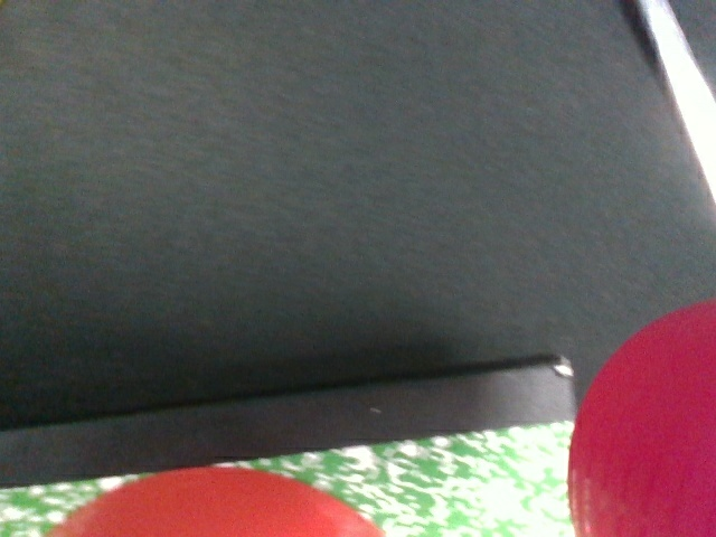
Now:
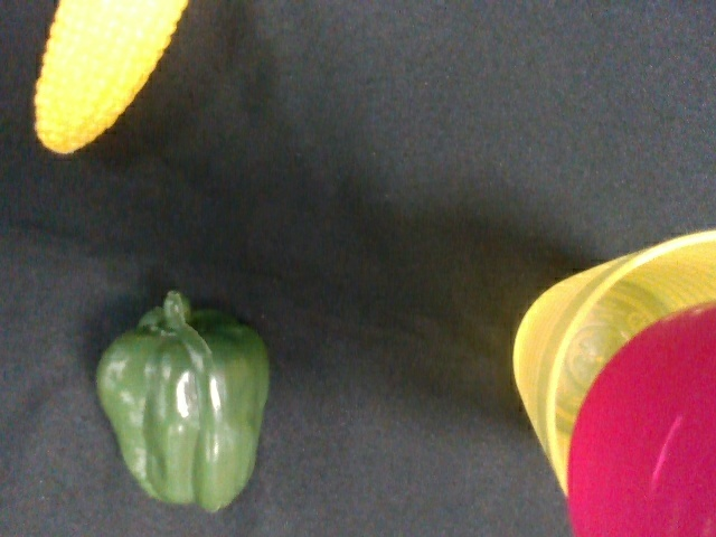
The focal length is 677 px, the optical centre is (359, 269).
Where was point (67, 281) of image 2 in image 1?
out of view
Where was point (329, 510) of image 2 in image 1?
out of view
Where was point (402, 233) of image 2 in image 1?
out of view
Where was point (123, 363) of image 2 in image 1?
out of view
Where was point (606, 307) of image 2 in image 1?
out of view
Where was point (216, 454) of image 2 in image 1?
out of view
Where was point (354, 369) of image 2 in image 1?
out of view
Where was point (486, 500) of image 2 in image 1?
out of view
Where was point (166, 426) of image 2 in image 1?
out of view
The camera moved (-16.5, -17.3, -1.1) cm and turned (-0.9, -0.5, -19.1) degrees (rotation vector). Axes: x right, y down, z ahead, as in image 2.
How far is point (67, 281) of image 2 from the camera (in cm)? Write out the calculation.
Same point in image 1: out of view, so can't triangulate
Depth ≈ 23.1 cm
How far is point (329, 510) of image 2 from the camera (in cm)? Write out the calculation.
Same point in image 1: out of view, so can't triangulate
Depth ≈ 23.0 cm
